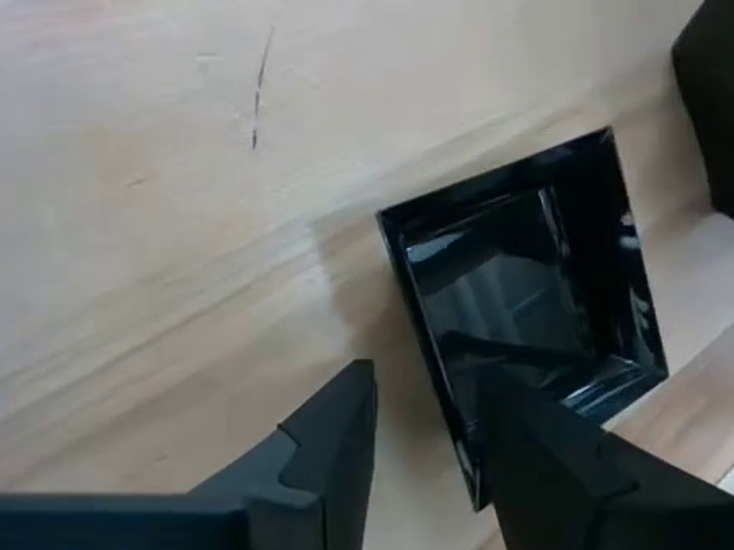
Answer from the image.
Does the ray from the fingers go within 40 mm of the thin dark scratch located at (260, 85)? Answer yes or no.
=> no
